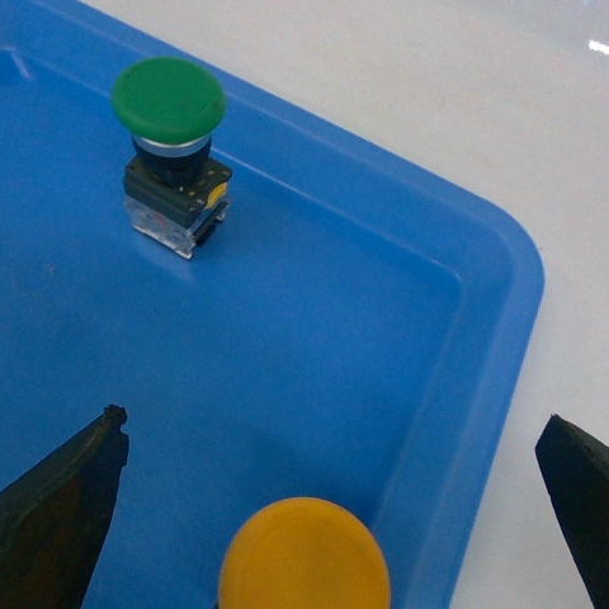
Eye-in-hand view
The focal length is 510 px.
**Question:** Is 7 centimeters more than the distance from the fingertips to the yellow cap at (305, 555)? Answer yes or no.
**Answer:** Yes

